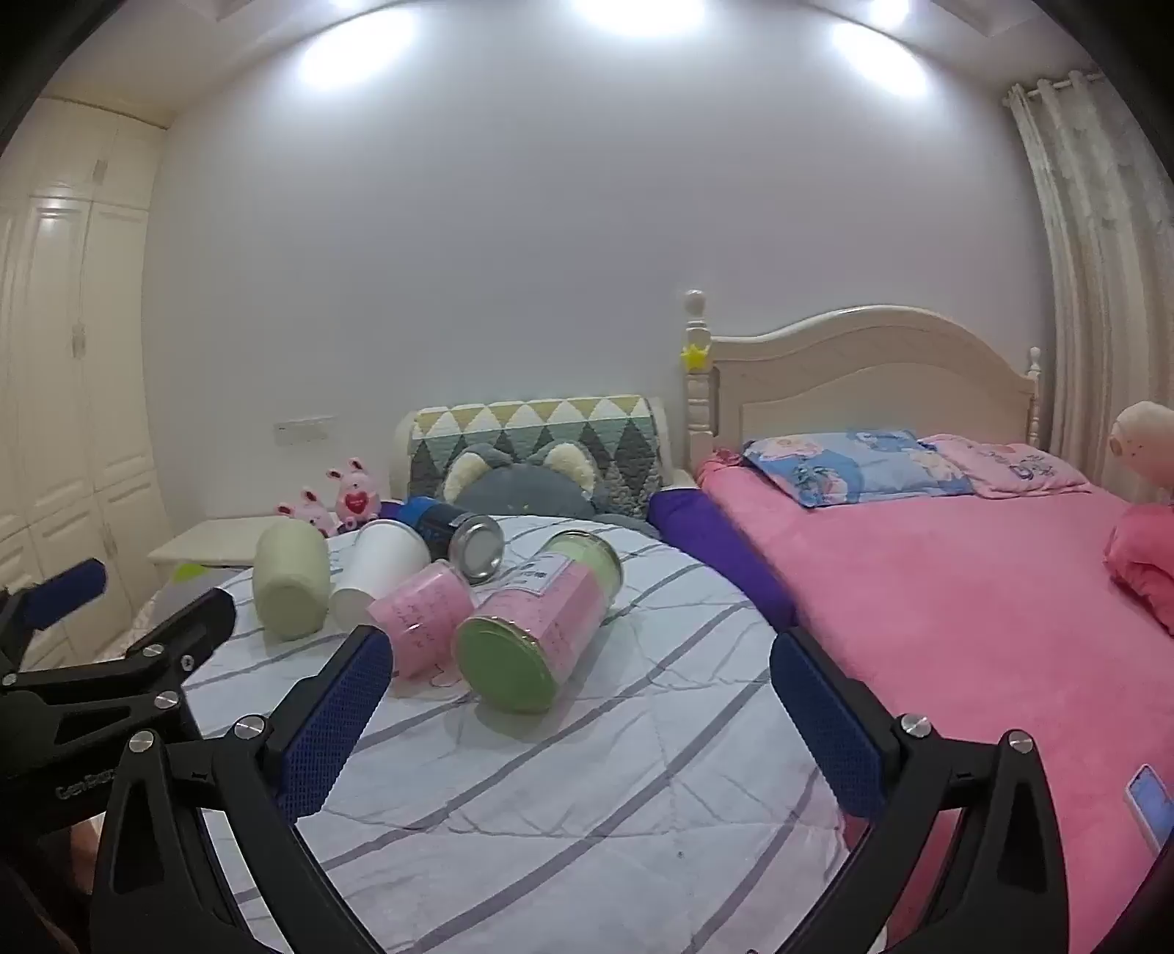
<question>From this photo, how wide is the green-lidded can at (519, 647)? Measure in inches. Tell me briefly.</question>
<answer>Best guess: 2.4 in.</answer>
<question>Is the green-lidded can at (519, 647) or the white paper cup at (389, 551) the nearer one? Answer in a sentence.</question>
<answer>I'd say the green-lidded can.</answer>
